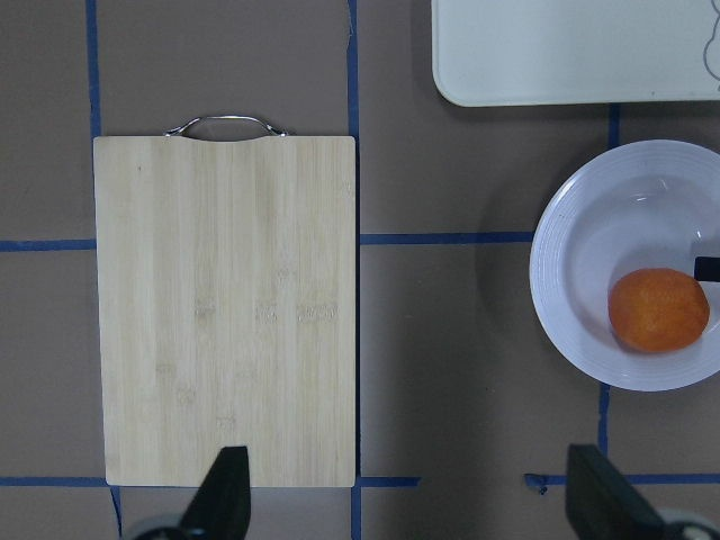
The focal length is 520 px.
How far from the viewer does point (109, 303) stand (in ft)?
1.625

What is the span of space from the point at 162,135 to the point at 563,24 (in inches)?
15.09

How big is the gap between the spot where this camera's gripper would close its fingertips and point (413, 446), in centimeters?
37.0

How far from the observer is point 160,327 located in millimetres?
496

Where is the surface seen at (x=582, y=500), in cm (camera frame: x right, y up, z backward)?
(5.7, -6.1, -13.6)

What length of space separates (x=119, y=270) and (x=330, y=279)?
0.654 ft

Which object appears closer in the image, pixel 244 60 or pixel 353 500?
pixel 244 60

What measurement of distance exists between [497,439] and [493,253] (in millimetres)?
182

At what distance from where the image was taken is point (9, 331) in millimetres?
506

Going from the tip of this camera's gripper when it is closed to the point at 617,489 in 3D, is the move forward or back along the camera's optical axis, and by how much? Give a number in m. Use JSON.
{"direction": "back", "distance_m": 0.041}

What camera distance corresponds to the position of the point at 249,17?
0.479m

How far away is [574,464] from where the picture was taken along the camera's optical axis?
0.461 ft

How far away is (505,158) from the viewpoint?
48.7 cm

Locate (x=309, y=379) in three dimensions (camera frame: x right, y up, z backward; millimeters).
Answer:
(-53, -106, -499)

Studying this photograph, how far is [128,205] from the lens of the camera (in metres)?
0.487

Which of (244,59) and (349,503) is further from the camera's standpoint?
(349,503)

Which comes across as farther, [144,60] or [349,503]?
[349,503]

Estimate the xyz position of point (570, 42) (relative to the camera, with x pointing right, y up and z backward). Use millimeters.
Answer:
(188, 208, -475)

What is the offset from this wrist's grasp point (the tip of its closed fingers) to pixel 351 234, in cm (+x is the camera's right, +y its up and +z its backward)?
(-2.4, 9.1, -32.6)

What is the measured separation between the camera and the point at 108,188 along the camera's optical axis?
1.598 ft

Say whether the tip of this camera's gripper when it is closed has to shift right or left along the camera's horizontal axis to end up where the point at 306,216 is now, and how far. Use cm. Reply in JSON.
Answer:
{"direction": "left", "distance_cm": 6.6}

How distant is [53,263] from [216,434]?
8.95 inches

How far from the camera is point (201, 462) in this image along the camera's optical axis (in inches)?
19.94

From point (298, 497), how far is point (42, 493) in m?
0.259

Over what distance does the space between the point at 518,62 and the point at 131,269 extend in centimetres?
40.9
